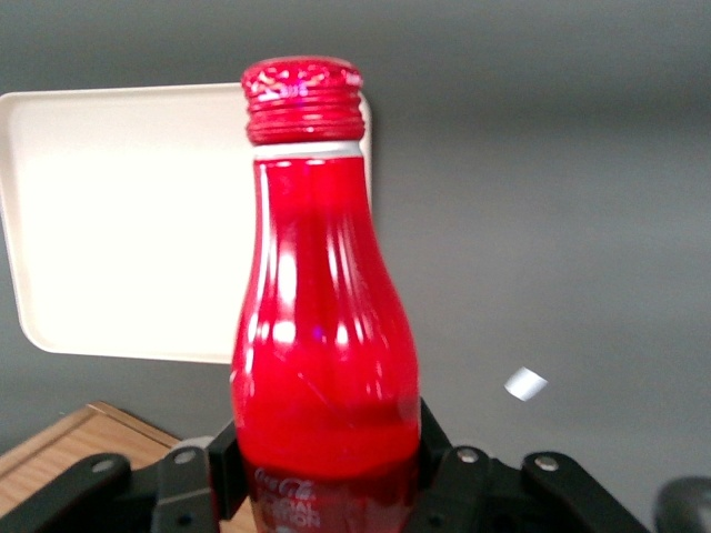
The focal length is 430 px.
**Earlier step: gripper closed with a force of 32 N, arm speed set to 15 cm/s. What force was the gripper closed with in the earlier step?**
The gripper was closed with a force of 32 N.

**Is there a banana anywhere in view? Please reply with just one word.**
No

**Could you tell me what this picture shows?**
A shiny red bottle with a red cap is held up close to the camera by black gripper jaws, with a pale tray, a wooden item and a small white piece on a grey surface behind it.

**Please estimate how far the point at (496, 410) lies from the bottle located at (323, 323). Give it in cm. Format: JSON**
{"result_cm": 35.7}

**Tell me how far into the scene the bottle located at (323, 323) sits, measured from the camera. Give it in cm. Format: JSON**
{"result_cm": 10.4}

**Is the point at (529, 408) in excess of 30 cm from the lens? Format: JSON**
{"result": true}

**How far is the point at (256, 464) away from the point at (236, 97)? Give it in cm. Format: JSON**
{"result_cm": 36.6}

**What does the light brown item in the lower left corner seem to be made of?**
It seems to be made of wood.

